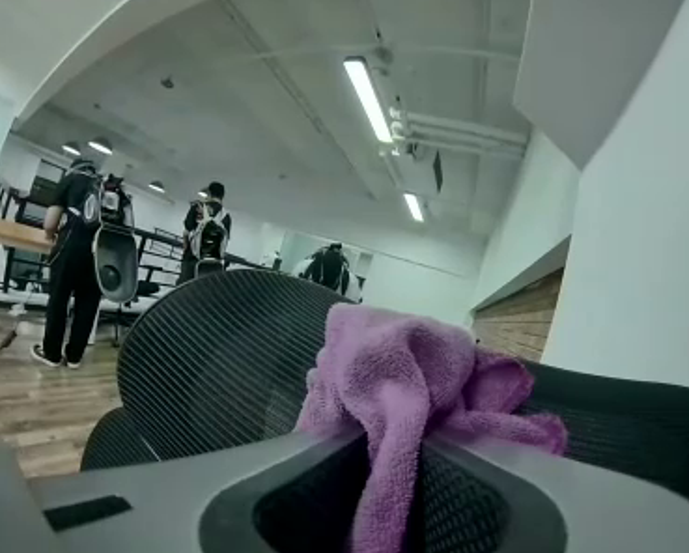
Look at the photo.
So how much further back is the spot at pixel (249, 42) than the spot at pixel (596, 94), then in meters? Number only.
2.29

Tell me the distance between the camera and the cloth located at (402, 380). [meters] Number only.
0.10

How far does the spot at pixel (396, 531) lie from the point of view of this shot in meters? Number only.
0.08

